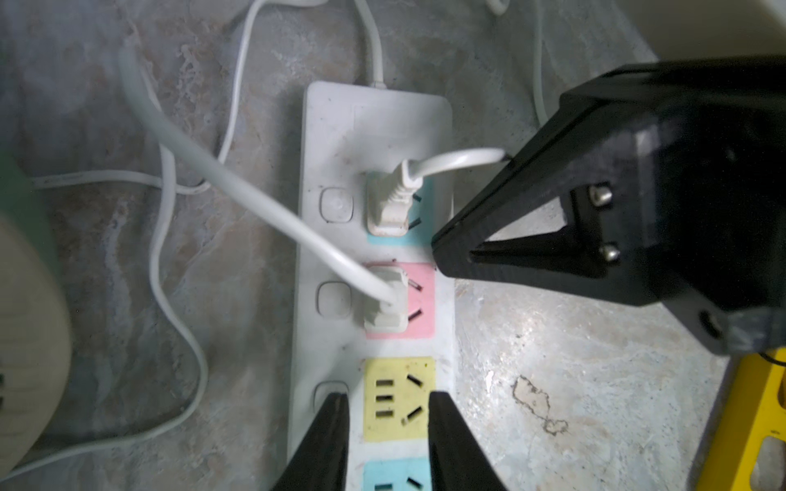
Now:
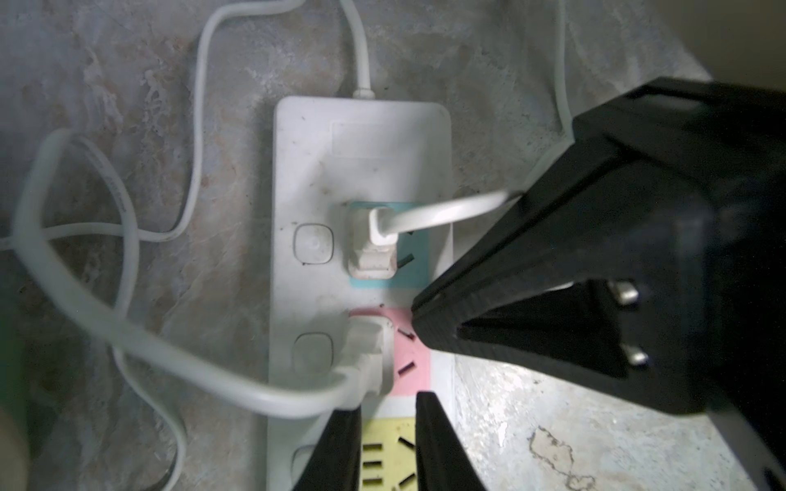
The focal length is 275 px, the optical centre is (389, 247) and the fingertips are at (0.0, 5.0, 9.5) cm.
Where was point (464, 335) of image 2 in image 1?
[477, 260]
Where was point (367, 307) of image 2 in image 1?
[382, 260]
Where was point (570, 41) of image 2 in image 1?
[546, 55]
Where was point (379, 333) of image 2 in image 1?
[395, 280]
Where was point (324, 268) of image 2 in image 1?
[346, 226]
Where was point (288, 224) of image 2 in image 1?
[315, 187]
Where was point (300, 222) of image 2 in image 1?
[325, 186]
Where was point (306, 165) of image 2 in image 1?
[331, 138]
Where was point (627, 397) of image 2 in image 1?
[604, 296]
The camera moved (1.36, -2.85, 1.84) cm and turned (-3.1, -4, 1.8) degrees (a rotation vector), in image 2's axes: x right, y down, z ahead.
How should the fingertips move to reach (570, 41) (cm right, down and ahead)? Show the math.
Match in image 1: (546, 55)
Lens distortion: small, but non-square pixels can throw off triangulation
Depth by eye ≈ 16.0 cm
Right of the camera ≈ 10.6 cm
Down from the camera ≈ -11.3 cm
From the fingertips = (right, down, depth) − fingertips = (10.6, -11.3, 16.0) − (0.0, 5.0, 9.5) = (10.6, -16.3, 6.5) cm
Would the fingertips close on that exact spot? no
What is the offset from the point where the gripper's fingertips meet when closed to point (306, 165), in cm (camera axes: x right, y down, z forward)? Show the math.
Match in image 1: (331, 138)
Lens distortion: small, but non-square pixels can throw off triangulation
Depth by eye ≈ 12.1 cm
Right of the camera ≈ -3.6 cm
Down from the camera ≈ -3.4 cm
From the fingertips = (right, down, depth) − fingertips = (-3.6, -3.4, 12.1) − (0.0, 5.0, 9.5) = (-3.6, -8.4, 2.6) cm
Would the fingertips close on that exact spot? no
